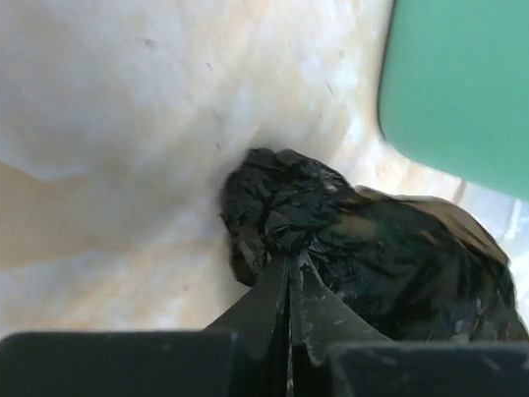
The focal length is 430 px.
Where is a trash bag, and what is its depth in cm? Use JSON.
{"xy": [360, 244], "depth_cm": 14.2}
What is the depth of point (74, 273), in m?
0.127
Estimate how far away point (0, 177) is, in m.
0.102
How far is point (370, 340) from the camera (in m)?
0.077
